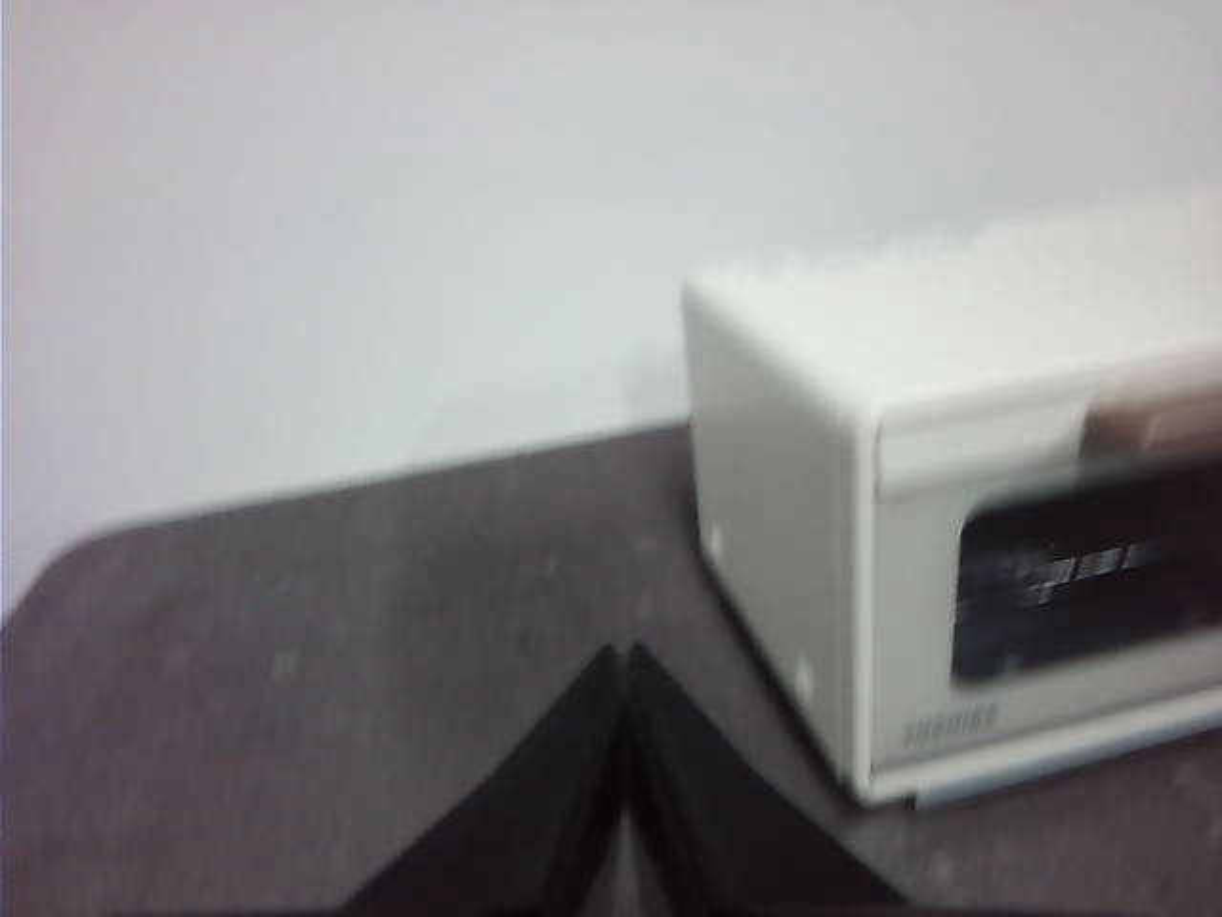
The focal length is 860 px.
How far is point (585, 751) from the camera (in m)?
0.090
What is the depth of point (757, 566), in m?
0.418
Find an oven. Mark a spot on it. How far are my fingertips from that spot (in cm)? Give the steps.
Where the fingertips would meet: pixel (632, 667), depth ≈ 12.3 cm
Oven: pixel (783, 478), depth ≈ 35.0 cm
Forward = object depth - fingertip depth = 35.0 - 12.3 = 22.7 cm
Right of the fingertips ≈ 6.3 cm
Down from the fingertips ≈ -2.2 cm
Total distance = √(forward² + right² + down²) = √(22.7² + 6.3² + (-2.2)²) = 23.7 cm
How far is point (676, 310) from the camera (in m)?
0.744
